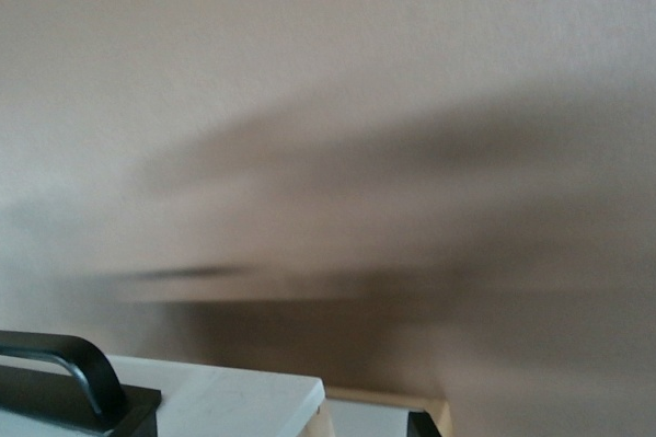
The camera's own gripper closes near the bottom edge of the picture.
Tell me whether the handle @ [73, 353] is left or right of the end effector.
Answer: Left.
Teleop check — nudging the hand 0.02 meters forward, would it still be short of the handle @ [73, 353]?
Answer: Nope.
